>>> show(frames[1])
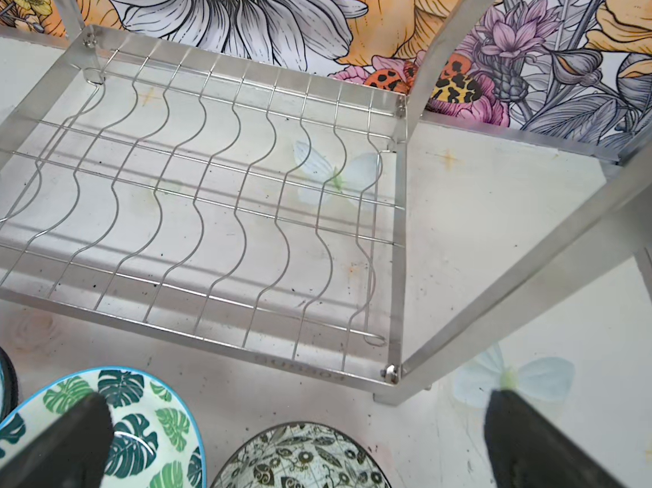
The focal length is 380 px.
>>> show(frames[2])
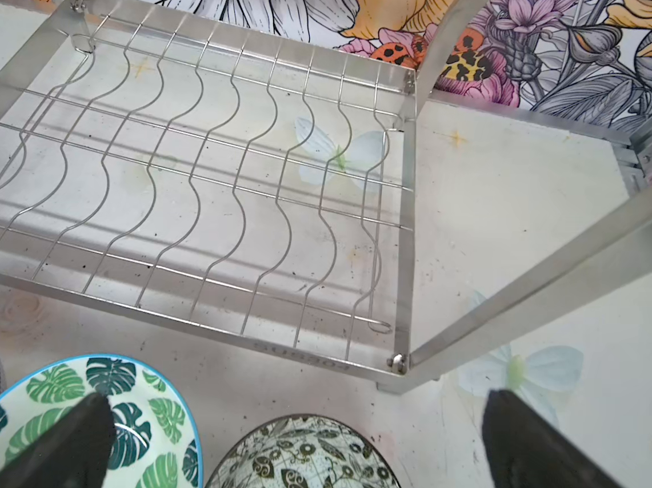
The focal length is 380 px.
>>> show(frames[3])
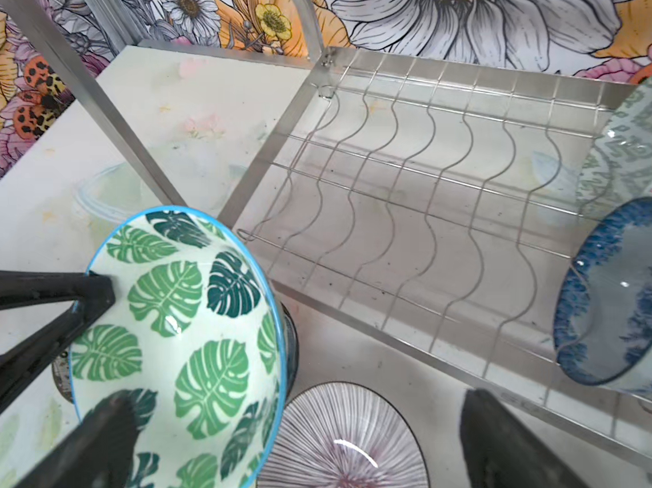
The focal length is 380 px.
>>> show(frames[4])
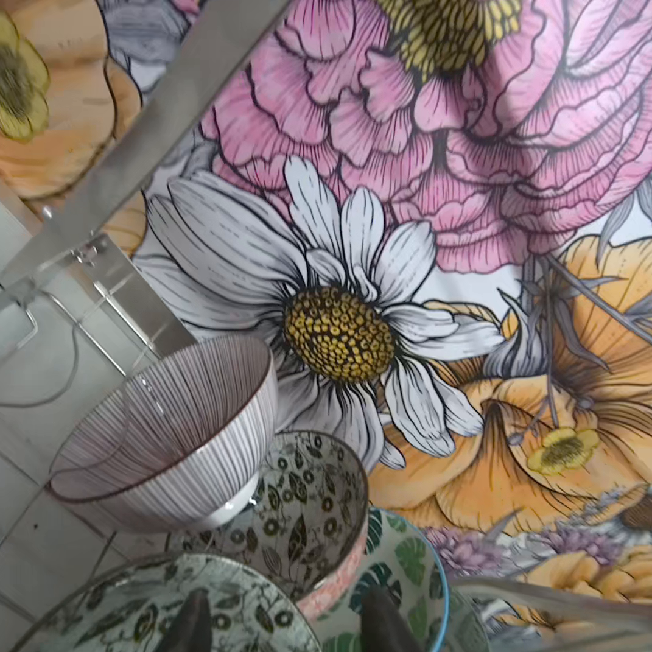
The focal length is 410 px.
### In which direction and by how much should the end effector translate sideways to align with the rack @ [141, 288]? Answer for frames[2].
Around 12.6 cm to the left.

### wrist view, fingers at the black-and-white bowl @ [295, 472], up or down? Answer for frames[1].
Move the hand down.

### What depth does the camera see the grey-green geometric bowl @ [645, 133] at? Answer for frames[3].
The depth is 32.2 cm.

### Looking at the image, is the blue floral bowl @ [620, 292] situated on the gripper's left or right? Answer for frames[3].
Right, no doubt.

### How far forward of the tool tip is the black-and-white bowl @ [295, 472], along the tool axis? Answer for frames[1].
Around 8.5 cm forward.

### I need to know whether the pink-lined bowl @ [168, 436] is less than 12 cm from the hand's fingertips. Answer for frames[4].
No

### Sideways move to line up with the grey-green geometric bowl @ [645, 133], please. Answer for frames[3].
My estimate is 29.5 cm to the right.

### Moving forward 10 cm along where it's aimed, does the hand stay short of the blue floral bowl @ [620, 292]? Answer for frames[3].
Yes

